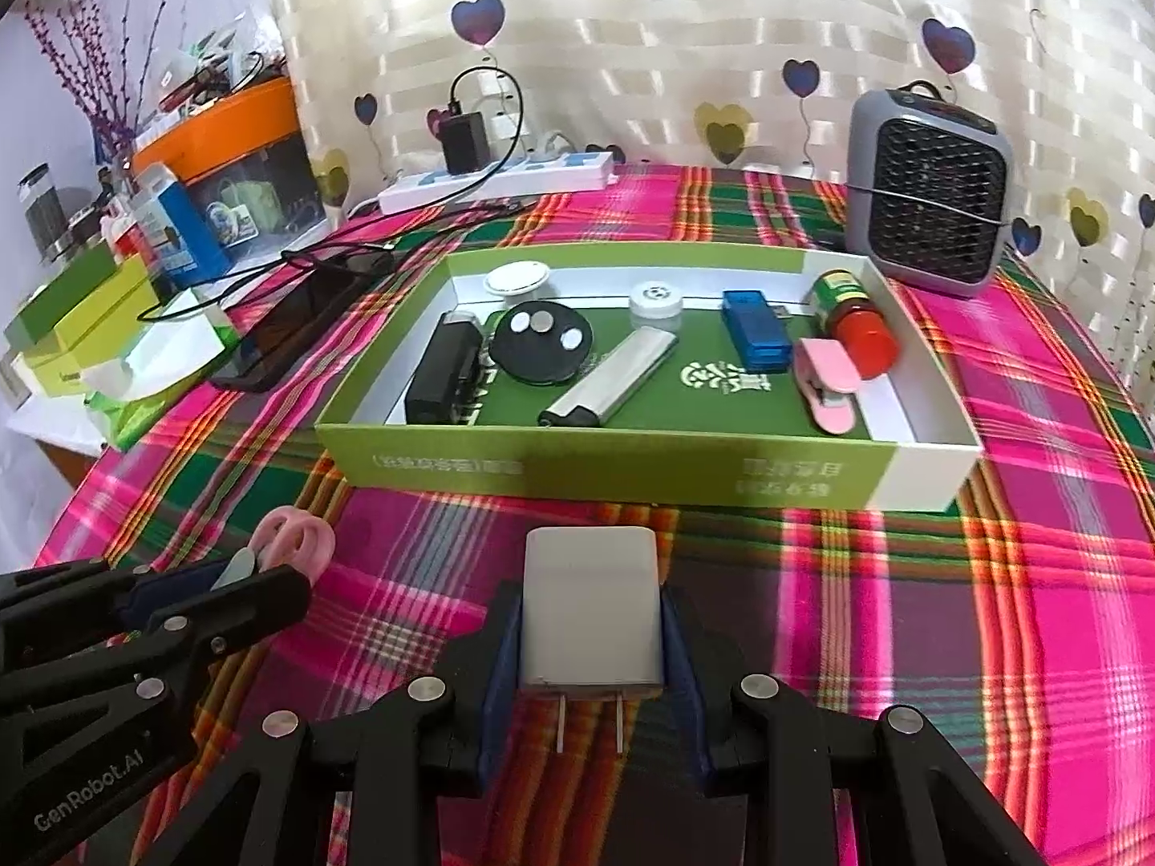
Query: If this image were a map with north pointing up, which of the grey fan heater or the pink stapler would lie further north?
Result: the grey fan heater
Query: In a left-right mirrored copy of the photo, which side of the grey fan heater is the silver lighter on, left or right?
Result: right
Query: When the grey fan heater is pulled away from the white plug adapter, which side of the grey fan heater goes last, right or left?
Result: left
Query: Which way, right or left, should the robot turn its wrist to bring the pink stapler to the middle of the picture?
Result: right
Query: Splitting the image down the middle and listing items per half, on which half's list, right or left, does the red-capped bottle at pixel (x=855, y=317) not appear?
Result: left
